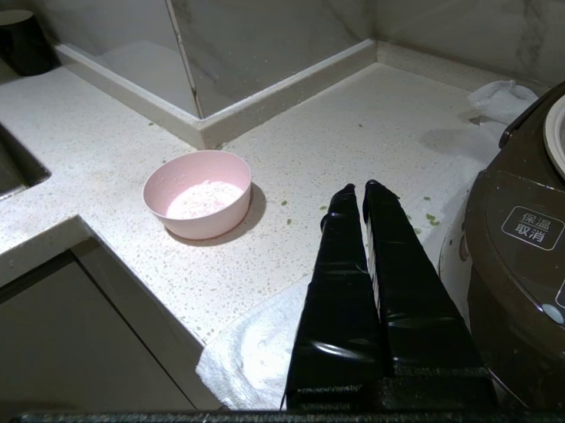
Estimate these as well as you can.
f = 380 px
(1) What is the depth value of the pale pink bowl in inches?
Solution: About 18.7 inches.
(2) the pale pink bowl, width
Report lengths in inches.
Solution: About 4.8 inches.
